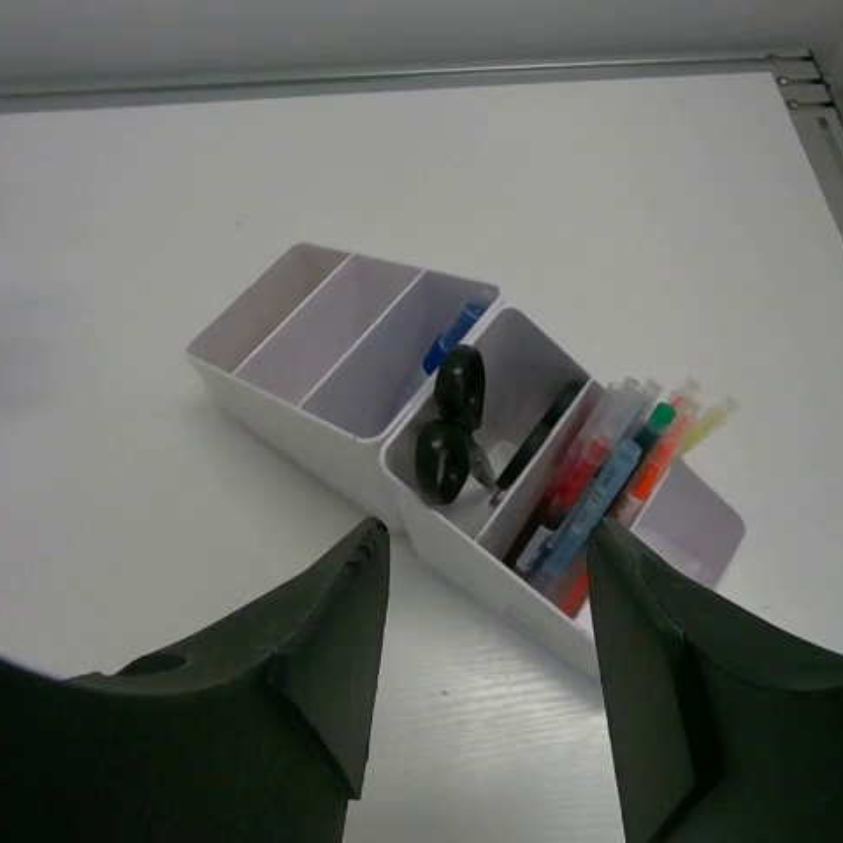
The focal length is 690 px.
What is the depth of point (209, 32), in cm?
56.3
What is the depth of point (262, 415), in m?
0.350
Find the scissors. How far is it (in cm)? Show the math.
Location: (446, 455)
Opposite edges: (444, 362), (457, 495)
Span in the image = √((457 - 444)² + (495 - 362)²) = 134 px
Real span ≈ 5.4 cm
Distance = focal length · real span / span in the image = 690 · 5.4 / 134 = 27.8 cm
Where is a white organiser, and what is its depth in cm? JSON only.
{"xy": [315, 350], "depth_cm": 37.2}
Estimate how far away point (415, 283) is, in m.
0.331
